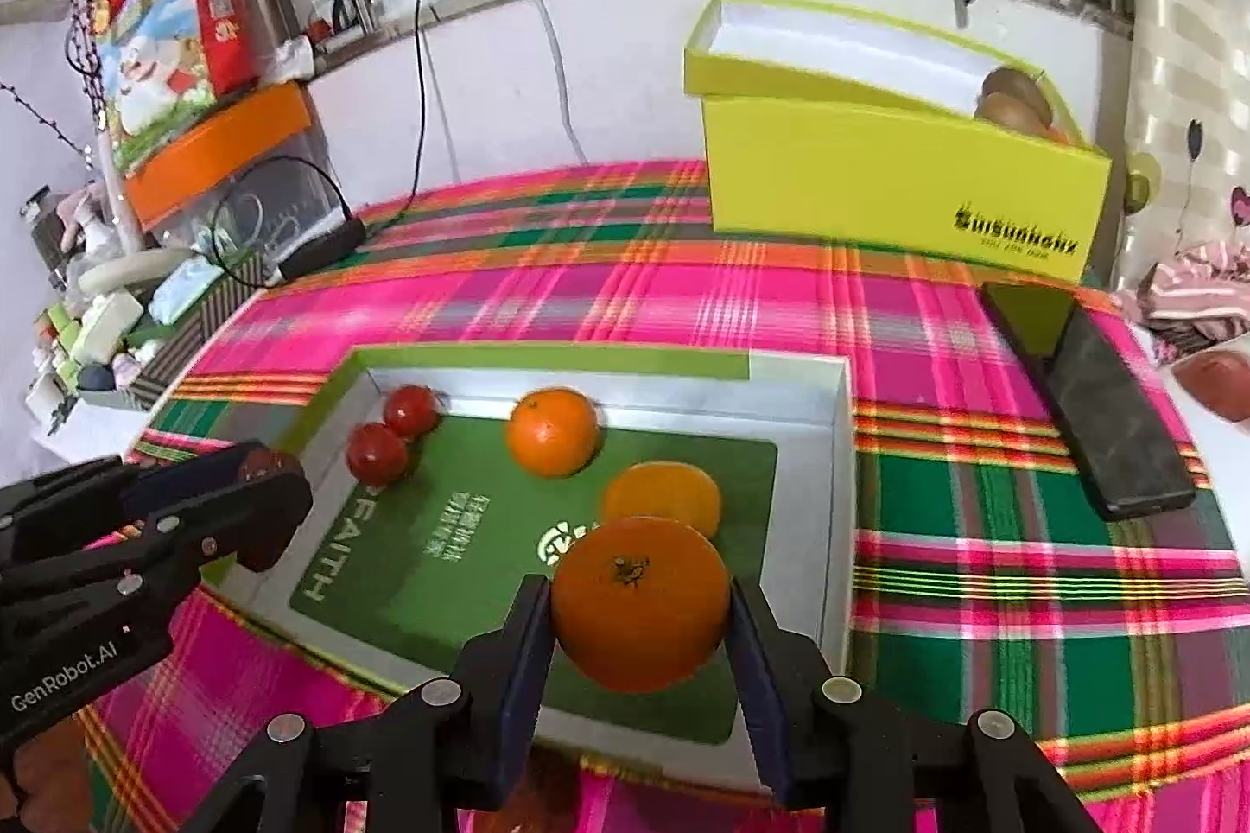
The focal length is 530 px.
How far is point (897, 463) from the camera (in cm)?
19.6
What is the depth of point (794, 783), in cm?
6.5
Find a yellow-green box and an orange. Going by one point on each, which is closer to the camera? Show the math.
Yellow-green box: pixel (821, 151), depth ≈ 27.1 cm
Orange: pixel (639, 592), depth ≈ 10.6 cm
Depths: 10.6 < 27.1
Closer to the camera: orange
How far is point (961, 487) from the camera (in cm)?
18.2
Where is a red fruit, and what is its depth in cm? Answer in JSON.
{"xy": [409, 412], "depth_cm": 23.4}
